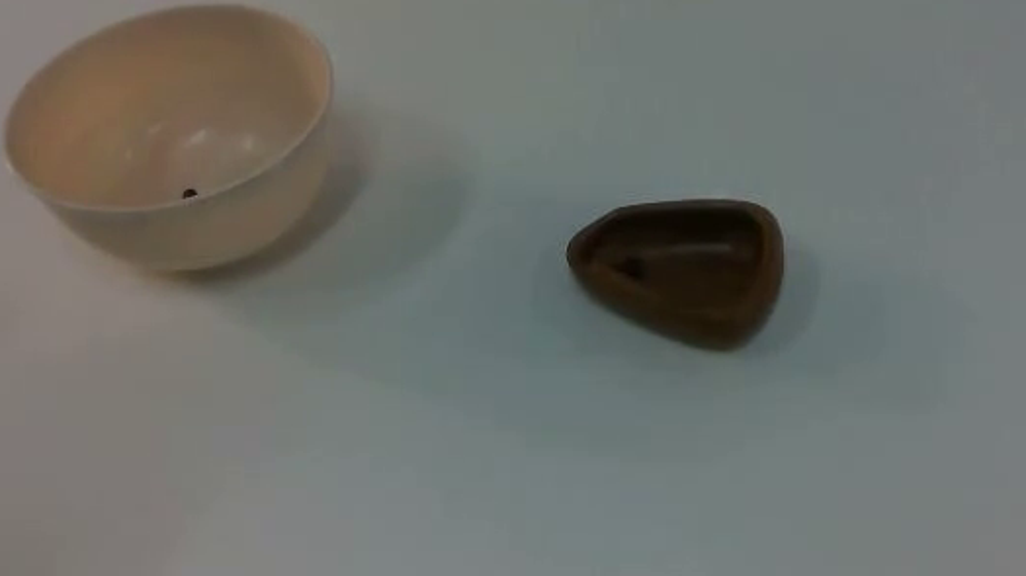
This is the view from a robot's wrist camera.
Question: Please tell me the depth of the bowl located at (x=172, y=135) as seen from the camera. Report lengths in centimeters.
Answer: 60.3cm.

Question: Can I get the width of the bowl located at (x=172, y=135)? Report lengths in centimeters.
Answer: 13.9cm.

